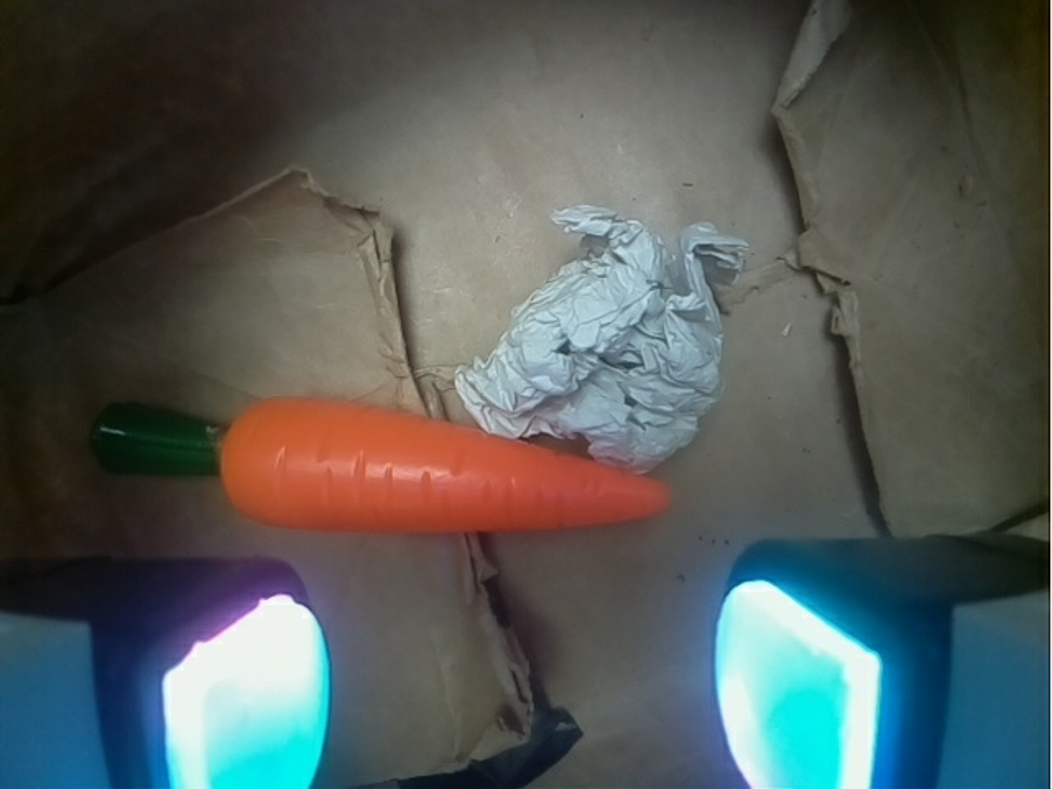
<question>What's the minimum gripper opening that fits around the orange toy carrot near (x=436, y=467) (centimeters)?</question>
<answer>approximately 2.4 centimeters</answer>
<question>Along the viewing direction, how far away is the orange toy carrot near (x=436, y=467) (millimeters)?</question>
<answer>approximately 104 millimeters</answer>
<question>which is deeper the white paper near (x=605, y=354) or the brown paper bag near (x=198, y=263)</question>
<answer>the brown paper bag</answer>
